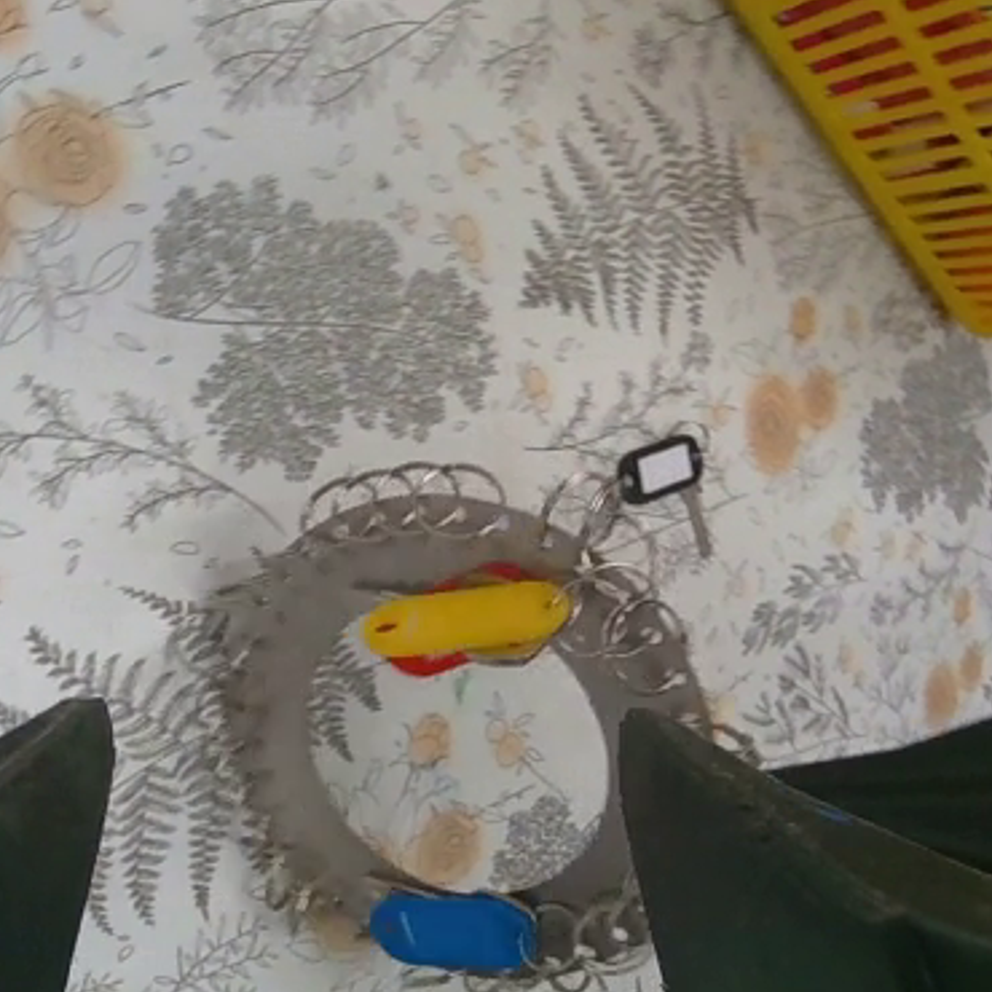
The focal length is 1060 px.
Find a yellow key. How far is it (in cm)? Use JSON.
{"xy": [513, 615], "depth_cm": 24.6}
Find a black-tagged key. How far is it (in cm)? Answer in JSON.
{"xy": [655, 470], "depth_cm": 42.4}
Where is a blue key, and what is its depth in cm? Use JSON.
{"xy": [459, 931], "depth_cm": 28.0}
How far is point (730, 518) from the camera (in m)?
0.46
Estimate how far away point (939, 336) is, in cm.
56.8
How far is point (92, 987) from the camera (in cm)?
29.2
